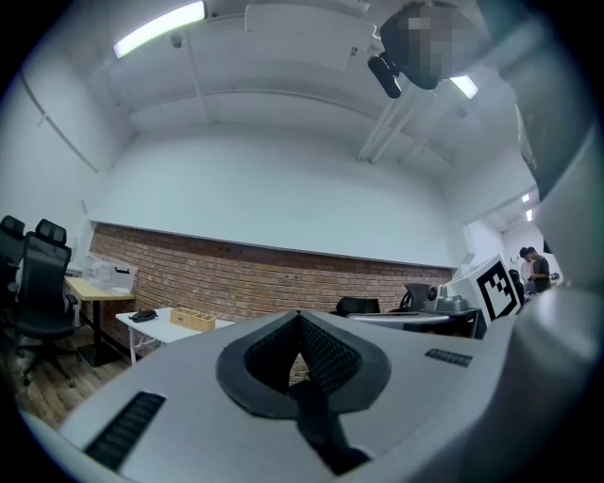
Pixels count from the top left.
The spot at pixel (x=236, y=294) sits 1.13 m from the camera.
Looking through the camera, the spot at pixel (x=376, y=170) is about 1.65 m away.
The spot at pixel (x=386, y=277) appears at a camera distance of 1.40 m.
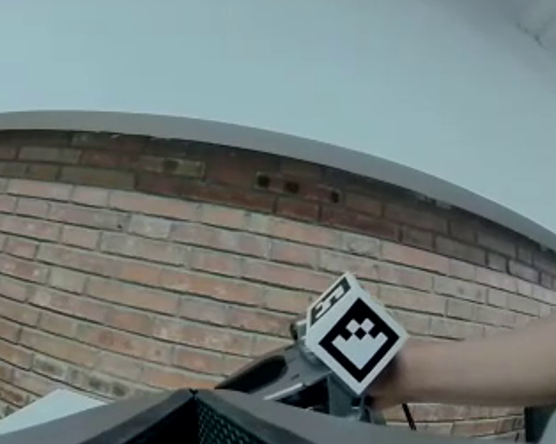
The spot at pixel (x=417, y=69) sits 0.78 m from the camera.
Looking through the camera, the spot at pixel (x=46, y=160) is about 0.59 m away.
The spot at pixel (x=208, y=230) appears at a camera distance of 0.64 m.
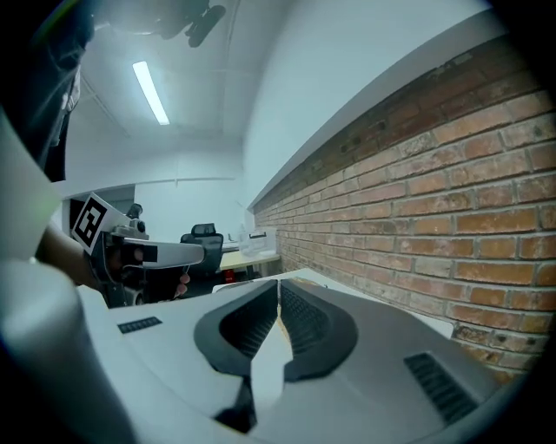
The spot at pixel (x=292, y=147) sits 0.66 m from the camera.
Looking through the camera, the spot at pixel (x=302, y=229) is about 0.92 m away.
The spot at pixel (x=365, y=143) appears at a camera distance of 0.41 m.
